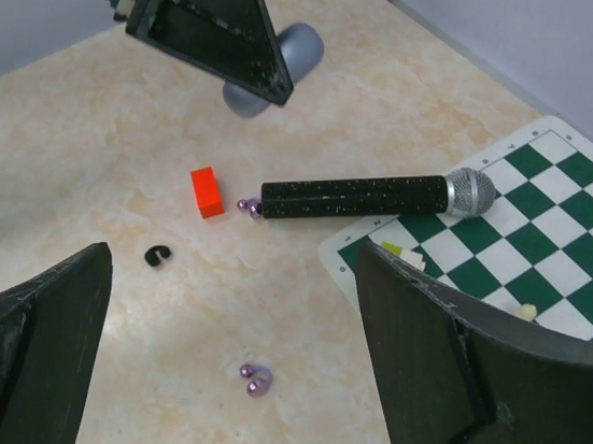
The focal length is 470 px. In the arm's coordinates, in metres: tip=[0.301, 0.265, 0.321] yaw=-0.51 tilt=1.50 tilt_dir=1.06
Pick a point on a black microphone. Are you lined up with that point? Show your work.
Black microphone: pixel (459, 194)
Where the gripper would land, going straight down: (263, 422)
Gap right in the image: about 0.197 m
Gap up in the image: about 0.189 m
Image right, in the arm's axes = (cos(yaw), sin(yaw)) = (cos(-0.51), sin(-0.51)) = (0.873, -0.488)
Image up, in the arm's axes = (-sin(yaw), cos(yaw)) = (0.488, 0.873)
Move = gap right * image right + gap up * image up = 0.197 * (0.873, -0.488) + 0.189 * (0.488, 0.873) = (0.264, 0.069) m
Target = tip + move = (0.301, 0.265) + (0.264, 0.069) = (0.565, 0.334) m
Distance to move = sqrt(0.264^2 + 0.069^2) = 0.273 m
Lined up (within 0.02 m)? 0.273 >= 0.02, so no
